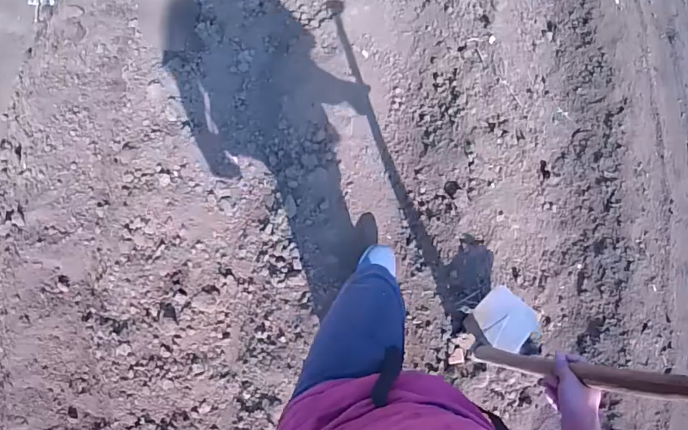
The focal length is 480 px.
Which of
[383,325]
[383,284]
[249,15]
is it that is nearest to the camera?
[383,325]

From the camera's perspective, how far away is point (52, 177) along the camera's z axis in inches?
56.34

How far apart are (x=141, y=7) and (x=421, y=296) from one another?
4.838ft

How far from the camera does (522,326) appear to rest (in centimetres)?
117.6

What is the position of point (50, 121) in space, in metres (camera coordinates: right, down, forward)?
(-1.013, -0.377, 1.425)

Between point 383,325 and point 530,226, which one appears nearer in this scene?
point 383,325

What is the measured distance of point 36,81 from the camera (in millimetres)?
1431

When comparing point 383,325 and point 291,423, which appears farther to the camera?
point 383,325

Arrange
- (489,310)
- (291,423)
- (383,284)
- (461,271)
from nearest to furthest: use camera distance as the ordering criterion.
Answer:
1. (291,423)
2. (383,284)
3. (489,310)
4. (461,271)

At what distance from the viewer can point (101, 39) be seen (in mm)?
1549

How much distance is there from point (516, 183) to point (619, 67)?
0.630 m

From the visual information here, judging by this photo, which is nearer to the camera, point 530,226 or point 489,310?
point 489,310

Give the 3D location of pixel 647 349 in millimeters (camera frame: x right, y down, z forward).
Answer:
(990, 385, 1271)

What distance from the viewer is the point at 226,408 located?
1.327 meters

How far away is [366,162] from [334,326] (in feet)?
2.676

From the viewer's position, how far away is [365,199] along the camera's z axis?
145.8 cm

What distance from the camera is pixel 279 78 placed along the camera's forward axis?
1.489 metres

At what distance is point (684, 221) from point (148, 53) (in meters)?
1.962

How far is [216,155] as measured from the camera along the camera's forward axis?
1.492 metres

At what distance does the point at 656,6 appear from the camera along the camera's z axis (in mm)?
1532

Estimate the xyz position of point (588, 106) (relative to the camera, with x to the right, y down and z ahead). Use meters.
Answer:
(0.847, -0.418, 1.495)

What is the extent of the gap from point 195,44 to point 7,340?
118.3 centimetres

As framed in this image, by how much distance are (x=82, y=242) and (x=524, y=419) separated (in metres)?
1.582
